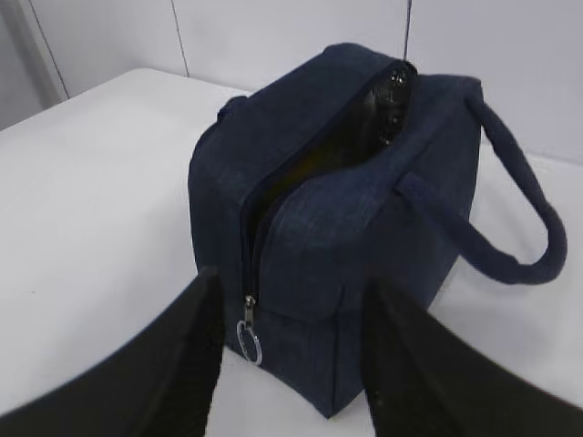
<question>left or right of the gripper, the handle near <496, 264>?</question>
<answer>I'd say right.</answer>
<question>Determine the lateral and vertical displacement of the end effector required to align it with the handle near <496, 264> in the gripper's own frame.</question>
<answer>Move 106 mm right and 50 mm down.</answer>
